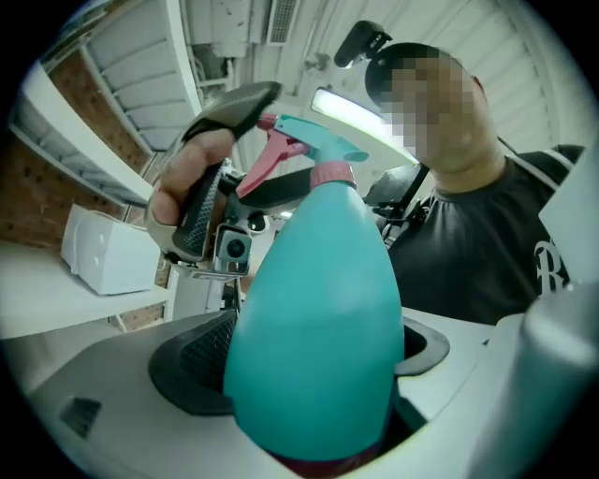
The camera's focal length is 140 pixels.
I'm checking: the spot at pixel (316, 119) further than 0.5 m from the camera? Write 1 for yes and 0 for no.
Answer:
1
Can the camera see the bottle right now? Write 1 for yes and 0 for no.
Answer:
1
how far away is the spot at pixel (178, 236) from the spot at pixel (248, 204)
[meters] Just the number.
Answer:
0.071
